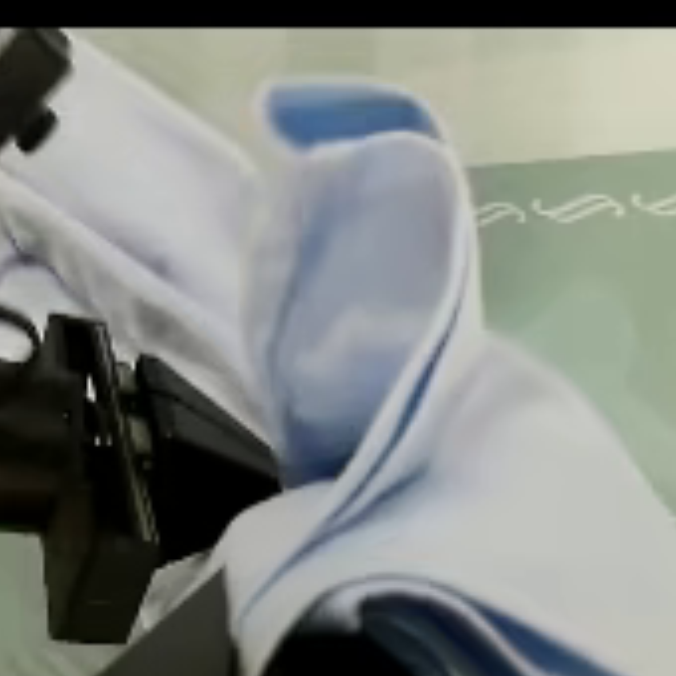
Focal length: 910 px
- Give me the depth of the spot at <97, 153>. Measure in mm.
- 428 mm.
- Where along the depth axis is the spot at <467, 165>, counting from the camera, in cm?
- 38.2 cm.
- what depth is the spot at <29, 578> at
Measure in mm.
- 452 mm.
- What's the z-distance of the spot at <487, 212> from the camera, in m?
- 0.379 m.
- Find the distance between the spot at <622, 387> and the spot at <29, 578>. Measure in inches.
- 11.9 in.
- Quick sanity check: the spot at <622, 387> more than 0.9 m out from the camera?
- No.
